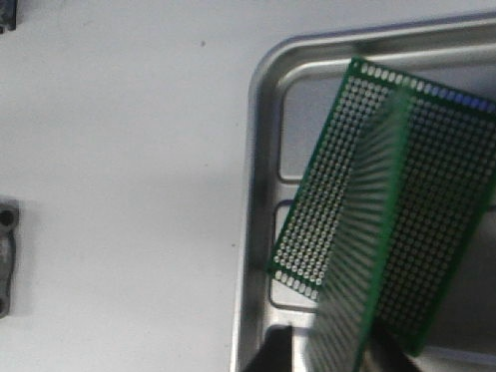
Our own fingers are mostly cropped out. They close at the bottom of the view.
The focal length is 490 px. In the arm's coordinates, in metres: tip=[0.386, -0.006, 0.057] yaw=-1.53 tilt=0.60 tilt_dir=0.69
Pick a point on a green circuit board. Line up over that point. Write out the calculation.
Green circuit board: pixel (364, 270)
Spot straight below the gripper: (329, 362)
Gap right in the image ~ 0.012 m
Gap up in the image ~ 0.022 m
Image right, in the arm's axes = (cos(yaw), sin(yaw)) = (cos(-1.53), sin(-1.53)) = (0.041, -0.999)
Image up, in the arm's axes = (-sin(yaw), cos(yaw)) = (0.999, 0.041)
Move = gap right * image right + gap up * image up = 0.012 * (0.041, -0.999) + 0.022 * (0.999, 0.041) = (0.022, -0.011) m
New position = tip + move = (0.386, -0.006) + (0.022, -0.011) = (0.408, -0.017) m
Length of the move = sqrt(0.022**2 + (-0.011)**2) = 0.025 m
Lined up already (within 0.02 m)? 0.025 >= 0.02, so no
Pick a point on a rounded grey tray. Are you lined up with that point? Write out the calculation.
Rounded grey tray: pixel (261, 120)
Spot straight below the gripper: (329, 362)
Gap right in the image ~ -0.040 m
Gap up in the image ~ 0.078 m
Image right, in the arm's axes = (cos(yaw), sin(yaw)) = (cos(-1.53), sin(-1.53)) = (0.041, -0.999)
Image up, in the arm's axes = (-sin(yaw), cos(yaw)) = (0.999, 0.041)
Move = gap right * image right + gap up * image up = -0.040 * (0.041, -0.999) + 0.078 * (0.999, 0.041) = (0.076, 0.043) m
New position = tip + move = (0.386, -0.006) + (0.076, 0.043) = (0.462, 0.037) m
Length of the move = sqrt(0.076**2 + 0.043**2) = 0.087 m
Lined up (within 0.02 m)? 0.087 >= 0.02, so no
